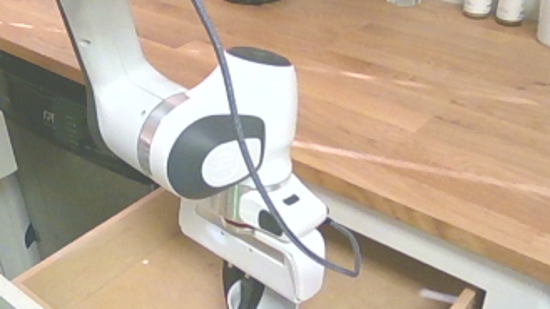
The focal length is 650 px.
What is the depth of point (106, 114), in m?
0.645
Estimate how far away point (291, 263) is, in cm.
68.1
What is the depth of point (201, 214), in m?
0.775
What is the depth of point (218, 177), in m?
0.601
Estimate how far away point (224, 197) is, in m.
0.690
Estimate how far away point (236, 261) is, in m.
0.748
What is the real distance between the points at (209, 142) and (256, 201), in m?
0.117
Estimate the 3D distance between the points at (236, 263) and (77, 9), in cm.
34.1
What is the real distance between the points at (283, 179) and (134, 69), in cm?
19.1
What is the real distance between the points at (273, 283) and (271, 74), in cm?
23.4
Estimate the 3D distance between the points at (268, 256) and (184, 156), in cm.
18.6
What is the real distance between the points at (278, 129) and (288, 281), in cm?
16.6
